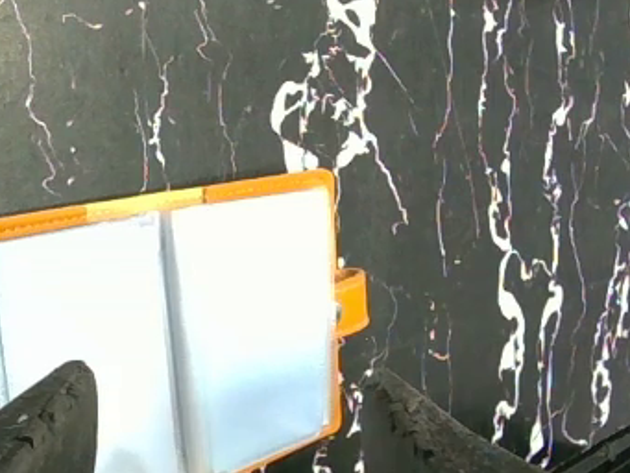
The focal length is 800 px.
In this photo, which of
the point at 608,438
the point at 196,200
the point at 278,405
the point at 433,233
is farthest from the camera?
the point at 608,438

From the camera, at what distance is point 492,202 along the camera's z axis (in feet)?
1.298

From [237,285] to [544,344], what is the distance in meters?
0.239

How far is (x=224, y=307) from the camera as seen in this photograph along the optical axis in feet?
0.859

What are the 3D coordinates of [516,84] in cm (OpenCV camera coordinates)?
(9.6, -7.3, 40.1)

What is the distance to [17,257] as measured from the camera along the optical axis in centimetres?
20.8

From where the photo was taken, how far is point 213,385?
0.262 meters

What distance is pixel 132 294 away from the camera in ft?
0.775

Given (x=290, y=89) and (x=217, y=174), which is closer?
(x=217, y=174)

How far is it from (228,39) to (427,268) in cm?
14.5

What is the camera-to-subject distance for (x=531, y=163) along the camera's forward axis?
417 millimetres

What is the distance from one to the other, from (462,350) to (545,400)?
0.092 meters

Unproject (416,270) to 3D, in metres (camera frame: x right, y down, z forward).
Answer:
(0.044, 0.015, 0.356)

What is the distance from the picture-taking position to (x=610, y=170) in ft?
1.578

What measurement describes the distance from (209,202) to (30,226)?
0.203 ft

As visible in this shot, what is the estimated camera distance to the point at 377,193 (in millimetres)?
333

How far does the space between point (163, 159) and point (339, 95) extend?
0.281 ft

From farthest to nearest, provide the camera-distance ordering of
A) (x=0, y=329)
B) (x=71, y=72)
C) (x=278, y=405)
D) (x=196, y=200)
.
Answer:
(x=278, y=405) > (x=196, y=200) > (x=71, y=72) > (x=0, y=329)

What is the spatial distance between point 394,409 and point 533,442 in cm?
35.6

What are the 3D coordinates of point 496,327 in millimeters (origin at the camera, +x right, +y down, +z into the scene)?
(89, 46, 408)

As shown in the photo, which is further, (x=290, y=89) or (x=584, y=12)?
(x=584, y=12)

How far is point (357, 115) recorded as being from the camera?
321 mm

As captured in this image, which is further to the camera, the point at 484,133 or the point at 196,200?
the point at 484,133
